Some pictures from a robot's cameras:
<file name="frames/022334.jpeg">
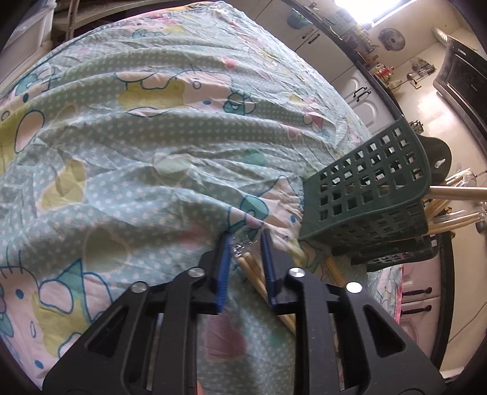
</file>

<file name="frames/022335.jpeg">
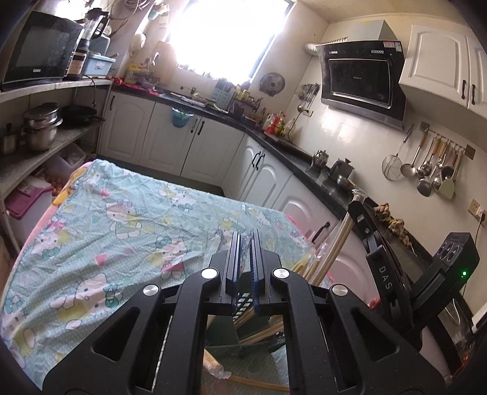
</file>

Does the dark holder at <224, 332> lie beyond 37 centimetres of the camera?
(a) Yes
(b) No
b

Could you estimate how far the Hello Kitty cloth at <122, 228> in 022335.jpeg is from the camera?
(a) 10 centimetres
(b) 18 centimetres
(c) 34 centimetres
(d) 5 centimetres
c

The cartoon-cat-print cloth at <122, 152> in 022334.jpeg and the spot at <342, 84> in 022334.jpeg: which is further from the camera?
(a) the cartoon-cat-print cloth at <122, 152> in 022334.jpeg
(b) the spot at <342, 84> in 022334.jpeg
b

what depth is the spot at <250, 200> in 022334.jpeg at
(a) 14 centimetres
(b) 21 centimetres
a

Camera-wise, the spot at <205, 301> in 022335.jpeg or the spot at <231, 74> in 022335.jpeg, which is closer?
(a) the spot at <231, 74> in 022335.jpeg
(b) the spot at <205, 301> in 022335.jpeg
b

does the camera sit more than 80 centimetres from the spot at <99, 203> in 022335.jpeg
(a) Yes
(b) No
b

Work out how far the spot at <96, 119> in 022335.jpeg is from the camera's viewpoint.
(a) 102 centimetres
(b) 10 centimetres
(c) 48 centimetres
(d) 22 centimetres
a

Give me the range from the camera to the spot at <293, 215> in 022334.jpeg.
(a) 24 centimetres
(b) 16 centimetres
b

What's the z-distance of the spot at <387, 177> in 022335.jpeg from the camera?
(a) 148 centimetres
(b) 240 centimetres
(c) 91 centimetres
c

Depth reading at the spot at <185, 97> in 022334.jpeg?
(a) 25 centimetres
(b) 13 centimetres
b

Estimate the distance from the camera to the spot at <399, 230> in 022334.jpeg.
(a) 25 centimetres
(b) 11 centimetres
b

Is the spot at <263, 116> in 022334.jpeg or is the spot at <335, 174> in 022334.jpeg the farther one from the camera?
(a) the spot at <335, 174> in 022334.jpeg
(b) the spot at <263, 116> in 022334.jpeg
b

